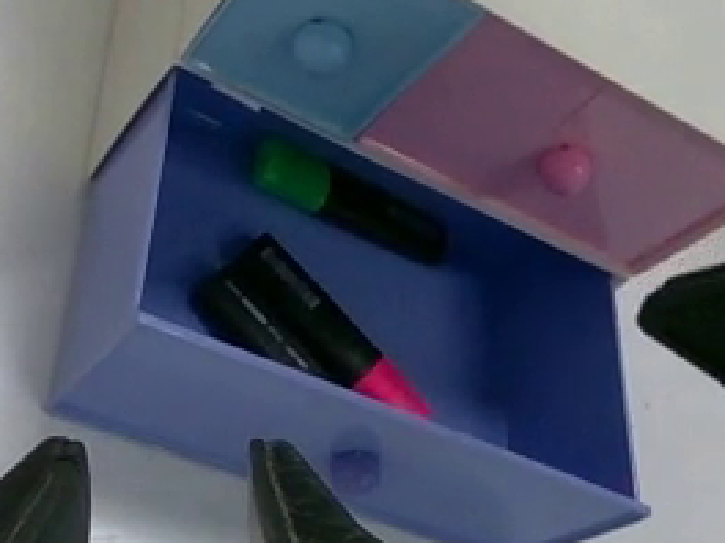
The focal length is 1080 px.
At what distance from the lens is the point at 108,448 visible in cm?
38.2

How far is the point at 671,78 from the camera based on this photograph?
424 mm

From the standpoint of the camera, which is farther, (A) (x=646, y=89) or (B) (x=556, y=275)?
(B) (x=556, y=275)

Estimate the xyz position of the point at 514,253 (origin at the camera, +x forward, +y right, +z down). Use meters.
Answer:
(0.547, 0.073, -0.008)

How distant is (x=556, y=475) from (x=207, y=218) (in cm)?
17.9

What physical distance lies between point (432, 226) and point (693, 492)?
20.5 cm

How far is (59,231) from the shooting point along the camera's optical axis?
1.368 feet

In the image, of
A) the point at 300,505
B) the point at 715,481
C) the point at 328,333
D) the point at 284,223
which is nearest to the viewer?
the point at 300,505

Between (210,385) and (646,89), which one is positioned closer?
(210,385)

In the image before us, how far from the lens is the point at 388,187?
1.682 feet

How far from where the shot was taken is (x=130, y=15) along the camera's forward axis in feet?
1.549

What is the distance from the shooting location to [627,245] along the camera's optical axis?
0.476 meters

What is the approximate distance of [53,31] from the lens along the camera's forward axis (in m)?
0.469

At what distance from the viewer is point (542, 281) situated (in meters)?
0.531

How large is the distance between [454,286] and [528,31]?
0.620 feet

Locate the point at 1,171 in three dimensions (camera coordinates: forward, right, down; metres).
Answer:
(0.414, -0.143, -0.040)

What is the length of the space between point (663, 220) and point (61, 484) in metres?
0.379

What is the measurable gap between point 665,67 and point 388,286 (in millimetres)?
157

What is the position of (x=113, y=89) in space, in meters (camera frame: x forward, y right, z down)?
(0.451, -0.105, -0.077)

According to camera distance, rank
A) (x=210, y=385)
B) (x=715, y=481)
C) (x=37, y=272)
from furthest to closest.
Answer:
(x=715, y=481), (x=37, y=272), (x=210, y=385)

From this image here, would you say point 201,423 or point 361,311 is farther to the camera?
point 361,311

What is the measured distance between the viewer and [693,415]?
0.623 metres

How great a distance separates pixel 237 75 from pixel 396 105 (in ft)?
0.197
